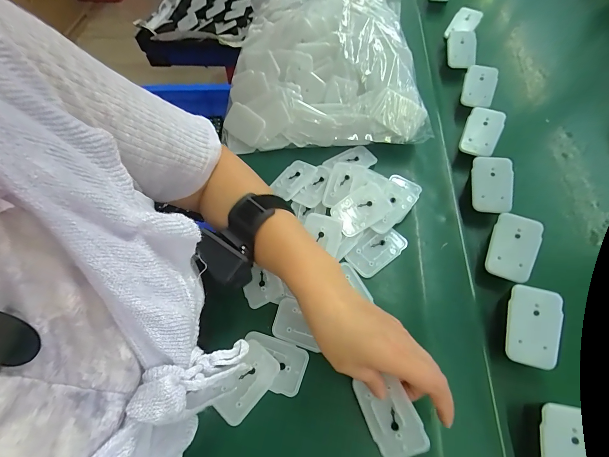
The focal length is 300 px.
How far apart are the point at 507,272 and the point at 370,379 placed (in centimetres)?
18.2

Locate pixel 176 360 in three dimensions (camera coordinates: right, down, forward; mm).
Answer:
(-73, 76, 170)

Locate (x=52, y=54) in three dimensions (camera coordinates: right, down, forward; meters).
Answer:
(-0.143, -0.099, 0.170)

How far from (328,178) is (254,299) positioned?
7.02 inches

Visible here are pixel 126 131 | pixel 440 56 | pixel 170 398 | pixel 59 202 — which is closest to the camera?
pixel 59 202

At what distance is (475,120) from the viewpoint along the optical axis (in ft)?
1.258

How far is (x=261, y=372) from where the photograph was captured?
0.944 ft

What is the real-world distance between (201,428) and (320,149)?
1.154ft

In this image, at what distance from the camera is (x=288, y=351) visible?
302 millimetres

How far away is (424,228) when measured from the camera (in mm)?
351

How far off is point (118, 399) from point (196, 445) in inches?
6.35

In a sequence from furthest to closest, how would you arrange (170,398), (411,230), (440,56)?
(440,56) > (411,230) > (170,398)

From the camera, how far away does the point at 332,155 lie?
1.368 ft

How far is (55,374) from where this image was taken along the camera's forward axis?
0.135 meters

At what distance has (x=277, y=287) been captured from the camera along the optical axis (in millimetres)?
328

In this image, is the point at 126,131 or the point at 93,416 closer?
the point at 93,416

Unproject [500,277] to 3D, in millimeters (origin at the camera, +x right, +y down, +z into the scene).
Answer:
(203, 50, 307)

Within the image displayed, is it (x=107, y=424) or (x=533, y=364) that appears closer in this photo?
(x=107, y=424)

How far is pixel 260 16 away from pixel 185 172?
1.166 ft

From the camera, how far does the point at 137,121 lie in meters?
0.216

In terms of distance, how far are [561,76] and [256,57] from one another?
2.677ft

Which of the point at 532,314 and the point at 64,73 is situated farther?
the point at 532,314

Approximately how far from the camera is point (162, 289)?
176 mm
